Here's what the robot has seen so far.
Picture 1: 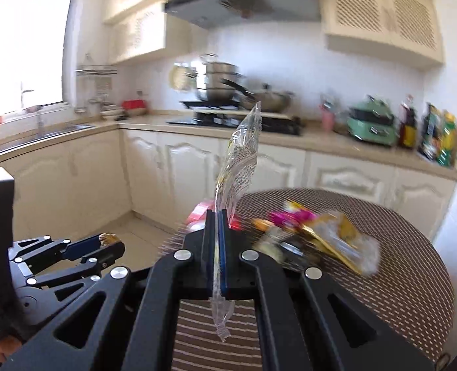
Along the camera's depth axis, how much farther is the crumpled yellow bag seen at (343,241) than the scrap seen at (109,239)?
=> 10.1 cm
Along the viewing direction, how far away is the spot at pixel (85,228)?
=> 112.0 cm
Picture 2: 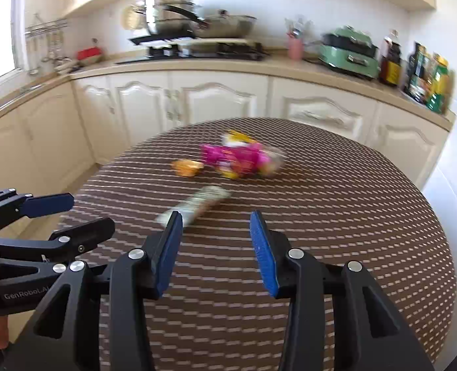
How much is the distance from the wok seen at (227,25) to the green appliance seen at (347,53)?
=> 51.1 cm
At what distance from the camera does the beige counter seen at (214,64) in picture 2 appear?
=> 62.7 cm
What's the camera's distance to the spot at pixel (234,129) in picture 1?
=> 93.4 cm
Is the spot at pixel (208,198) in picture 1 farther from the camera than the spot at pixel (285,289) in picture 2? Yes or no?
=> Yes
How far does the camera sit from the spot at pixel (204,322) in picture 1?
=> 19.9 cm
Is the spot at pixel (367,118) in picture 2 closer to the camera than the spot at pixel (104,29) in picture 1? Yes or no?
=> Yes
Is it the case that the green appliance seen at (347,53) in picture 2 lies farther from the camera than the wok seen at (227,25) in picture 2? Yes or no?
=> No
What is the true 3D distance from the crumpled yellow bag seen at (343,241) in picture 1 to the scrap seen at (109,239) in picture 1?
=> 33.1 cm
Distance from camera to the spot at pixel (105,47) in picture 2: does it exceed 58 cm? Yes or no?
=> Yes
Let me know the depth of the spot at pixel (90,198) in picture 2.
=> 22.6 cm
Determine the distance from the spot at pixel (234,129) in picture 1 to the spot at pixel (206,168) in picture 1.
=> 24.6 cm
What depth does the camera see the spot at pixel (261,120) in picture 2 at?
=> 40.8 cm
